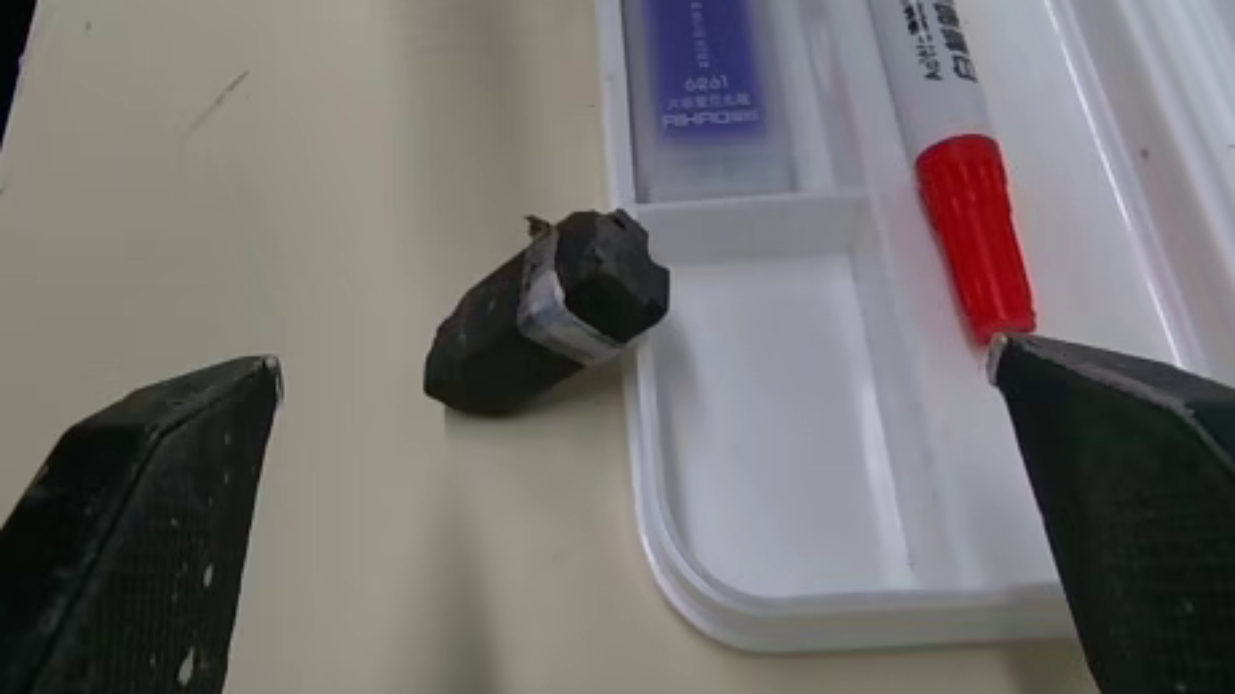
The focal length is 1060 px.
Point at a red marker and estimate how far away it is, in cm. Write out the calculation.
Position in the image: (930, 71)
Edges: (884, 63), (964, 40)
Span in the image = √((964 − 884)² + (63 − 40)²) = 83 px
Real span ≈ 1.4 cm
Distance from the camera = focal length × real span / span in the image = 1060 × 1.4 / 83 = 17.9 cm
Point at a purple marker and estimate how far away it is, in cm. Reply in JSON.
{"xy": [708, 137], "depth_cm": 16.5}
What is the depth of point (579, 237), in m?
0.164
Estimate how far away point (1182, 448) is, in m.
0.073
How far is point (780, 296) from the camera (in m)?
0.181
